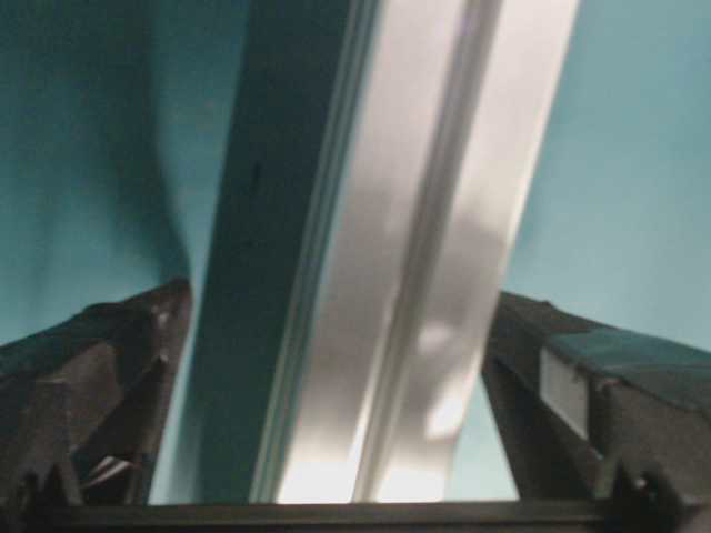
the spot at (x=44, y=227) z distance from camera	0.139 m.
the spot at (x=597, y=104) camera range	0.144 m.
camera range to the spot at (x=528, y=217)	0.148 m.
